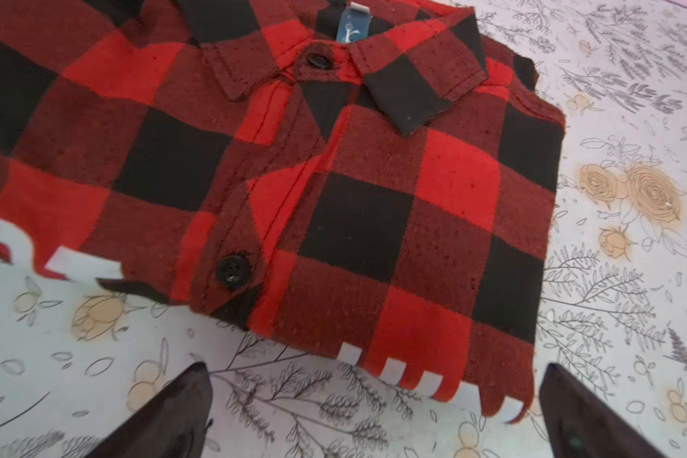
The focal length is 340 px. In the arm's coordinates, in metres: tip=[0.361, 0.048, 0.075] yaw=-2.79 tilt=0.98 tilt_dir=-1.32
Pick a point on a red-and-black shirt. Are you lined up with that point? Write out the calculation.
Red-and-black shirt: at (275, 159)
Going straight down, the gripper lands at: (355, 382)
Offset right in the image ≈ -0.040 m
Offset up in the image ≈ 0.079 m
Image right, in the arm's axes = (cos(yaw), sin(yaw)) = (cos(-2.79), sin(-2.79)) = (-0.939, -0.344)
Image up, in the arm's axes = (-sin(yaw), cos(yaw)) = (0.344, -0.939)
Move = offset right · image right + offset up · image up = -0.040 · (-0.939, -0.344) + 0.079 · (0.344, -0.939) = (0.065, -0.060) m
New position = tip + move = (0.361, 0.048) + (0.065, -0.060) = (0.426, -0.012) m
Length of the move = √(0.065² + (-0.060)²) = 0.088 m
Lined up (within 0.02 m)? 0.088 ≥ 0.02, so no
